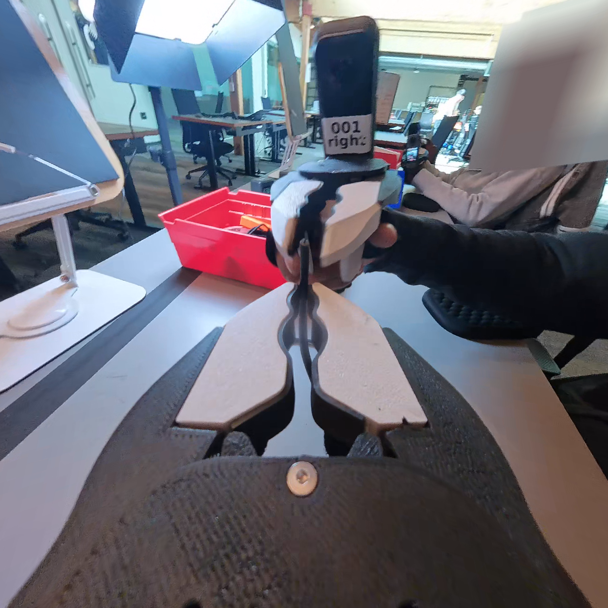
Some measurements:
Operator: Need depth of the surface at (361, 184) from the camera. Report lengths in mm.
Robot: Depth: 177 millimetres.
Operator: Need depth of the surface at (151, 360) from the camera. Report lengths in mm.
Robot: Depth: 324 millimetres.
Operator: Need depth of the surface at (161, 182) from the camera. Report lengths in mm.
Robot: Depth: 3368 millimetres.
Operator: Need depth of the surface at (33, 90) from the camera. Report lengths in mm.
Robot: Depth: 293 millimetres.
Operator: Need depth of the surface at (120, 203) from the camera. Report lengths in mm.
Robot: Depth: 2667 millimetres.
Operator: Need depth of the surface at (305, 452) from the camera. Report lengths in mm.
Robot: Depth: 253 millimetres.
